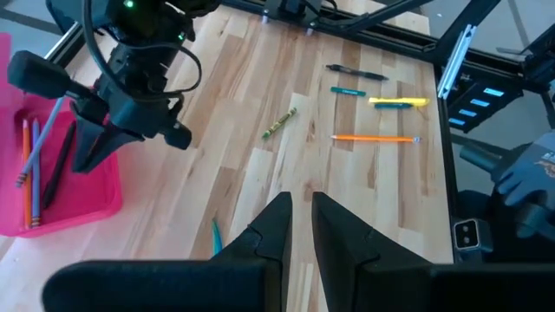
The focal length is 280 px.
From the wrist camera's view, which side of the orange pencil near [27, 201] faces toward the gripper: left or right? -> right
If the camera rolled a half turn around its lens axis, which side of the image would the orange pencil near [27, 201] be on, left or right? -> right
